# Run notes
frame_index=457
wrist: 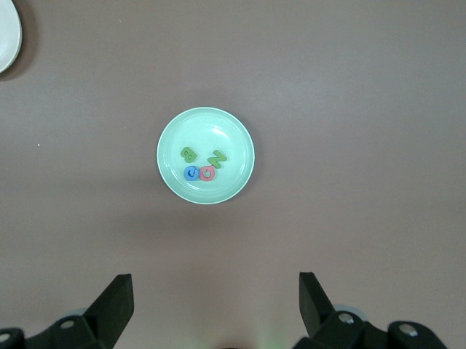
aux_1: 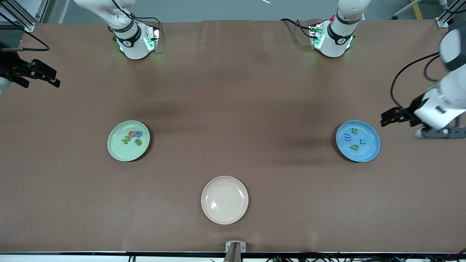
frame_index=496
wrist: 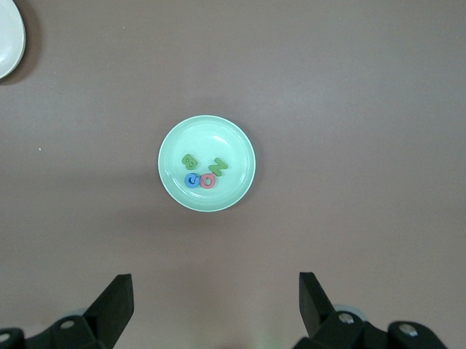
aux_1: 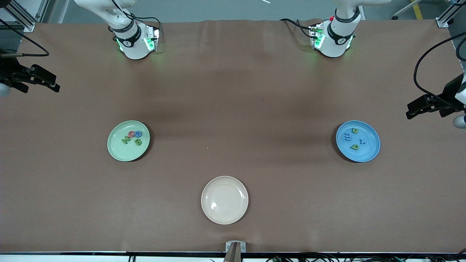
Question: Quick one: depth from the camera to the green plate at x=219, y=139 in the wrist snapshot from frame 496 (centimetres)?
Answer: 58.2 centimeters

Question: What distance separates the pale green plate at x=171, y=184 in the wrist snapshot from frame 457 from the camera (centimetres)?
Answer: 58.5 centimeters

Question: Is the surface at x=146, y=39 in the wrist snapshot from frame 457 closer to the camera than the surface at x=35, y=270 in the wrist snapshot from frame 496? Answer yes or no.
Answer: yes

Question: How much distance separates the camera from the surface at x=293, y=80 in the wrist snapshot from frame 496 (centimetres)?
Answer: 56.6 centimeters

